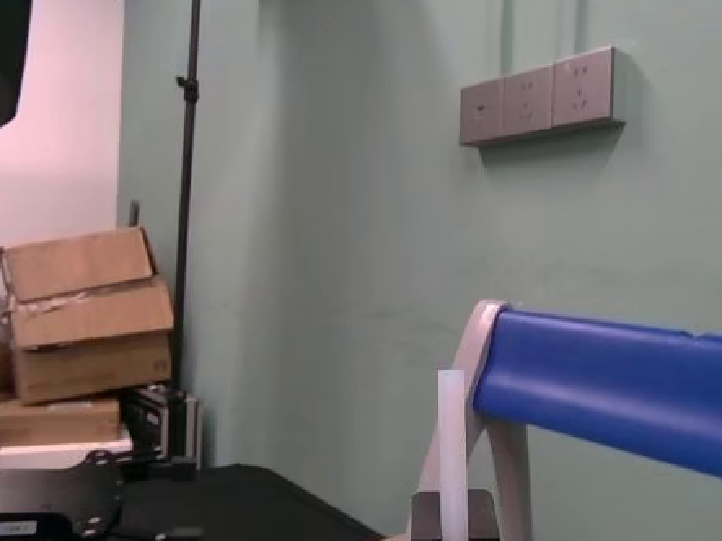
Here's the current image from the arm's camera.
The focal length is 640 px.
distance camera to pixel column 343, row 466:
1.27 m.
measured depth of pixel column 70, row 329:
1.77 m.
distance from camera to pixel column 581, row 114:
0.77 m.
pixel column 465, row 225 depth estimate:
1.00 m.
